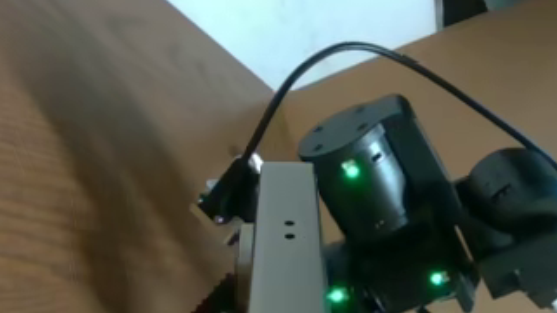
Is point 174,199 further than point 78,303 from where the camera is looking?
Yes

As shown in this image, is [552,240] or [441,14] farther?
[441,14]

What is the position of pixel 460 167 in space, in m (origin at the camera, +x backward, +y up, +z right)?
(-1.090, -0.022, 0.356)

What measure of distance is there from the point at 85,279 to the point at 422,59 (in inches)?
36.14

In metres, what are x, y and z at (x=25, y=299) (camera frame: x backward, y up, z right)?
(-0.329, -0.083, -0.146)

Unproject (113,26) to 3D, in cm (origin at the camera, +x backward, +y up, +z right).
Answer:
(-57.3, 13.0, -16.5)

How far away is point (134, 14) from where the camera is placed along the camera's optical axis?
24.92 inches

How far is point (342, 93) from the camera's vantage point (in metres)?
1.20

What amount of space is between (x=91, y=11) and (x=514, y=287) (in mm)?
435

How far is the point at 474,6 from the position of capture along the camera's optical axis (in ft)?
3.72

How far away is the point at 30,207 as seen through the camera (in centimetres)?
36.1

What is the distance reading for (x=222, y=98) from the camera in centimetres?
84.1

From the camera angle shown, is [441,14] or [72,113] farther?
[441,14]

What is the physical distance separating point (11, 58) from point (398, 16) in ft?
2.56

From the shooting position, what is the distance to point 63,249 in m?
0.38

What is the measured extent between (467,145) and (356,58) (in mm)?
285

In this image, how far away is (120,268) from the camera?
43.2 cm

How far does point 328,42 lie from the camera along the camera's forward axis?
1.05 metres

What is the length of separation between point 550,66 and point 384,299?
2.961 feet

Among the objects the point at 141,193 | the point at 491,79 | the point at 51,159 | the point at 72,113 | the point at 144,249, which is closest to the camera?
the point at 51,159

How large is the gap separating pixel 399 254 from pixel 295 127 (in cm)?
90.5

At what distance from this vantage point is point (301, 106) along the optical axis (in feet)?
4.02

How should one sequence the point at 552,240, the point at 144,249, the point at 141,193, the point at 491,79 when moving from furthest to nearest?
the point at 491,79 > the point at 141,193 > the point at 144,249 > the point at 552,240
